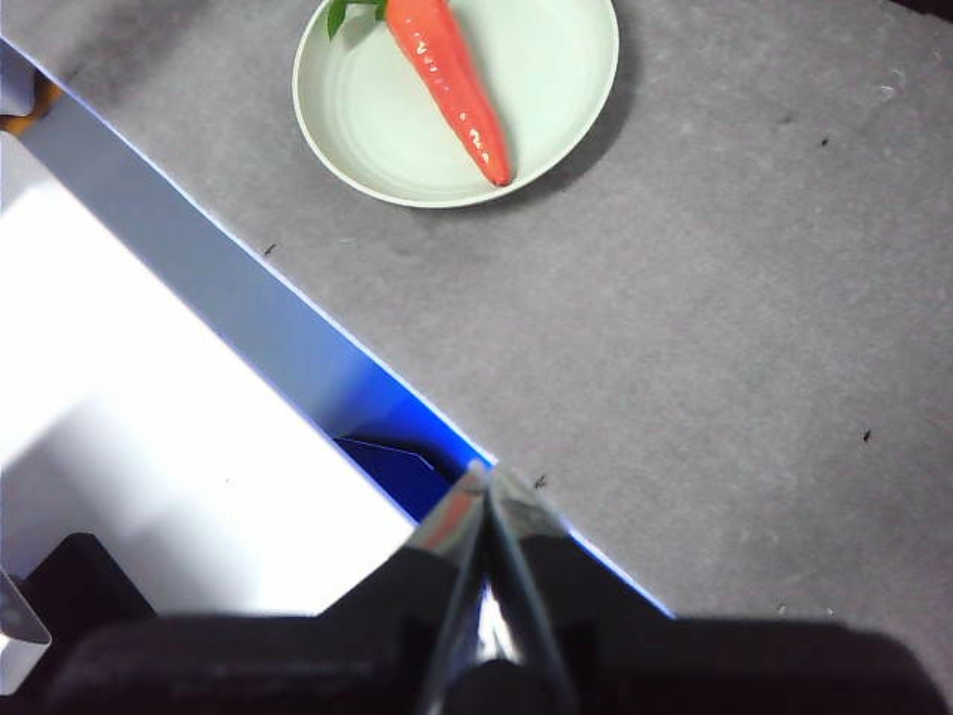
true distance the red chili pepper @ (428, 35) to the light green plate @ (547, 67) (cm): 7.6
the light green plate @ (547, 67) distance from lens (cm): 42.0
